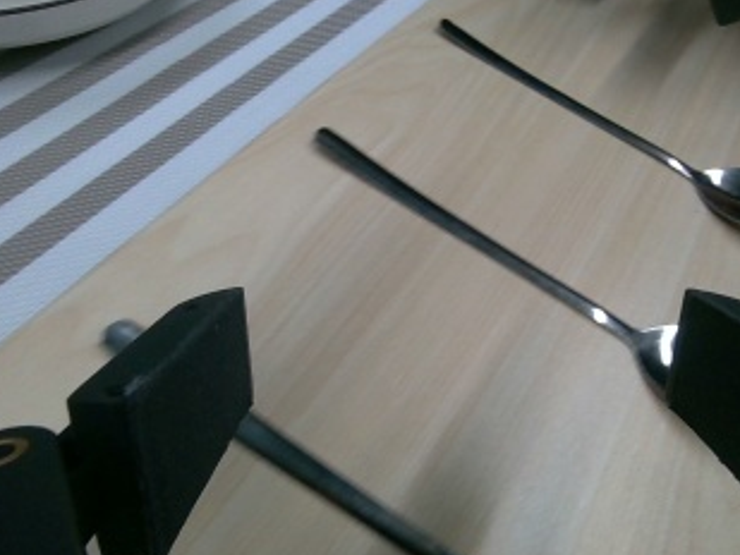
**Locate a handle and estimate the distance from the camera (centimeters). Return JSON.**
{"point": [302, 465], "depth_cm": 14}

